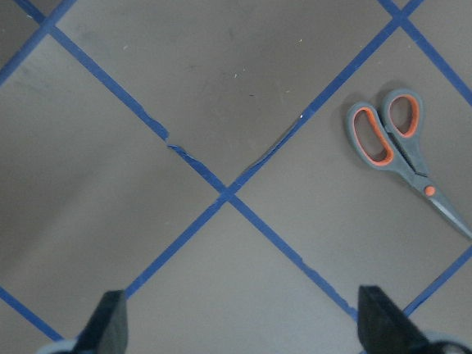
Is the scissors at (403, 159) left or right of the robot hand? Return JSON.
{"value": "right"}
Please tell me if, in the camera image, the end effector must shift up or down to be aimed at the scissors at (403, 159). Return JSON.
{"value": "up"}
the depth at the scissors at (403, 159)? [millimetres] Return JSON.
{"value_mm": 379}
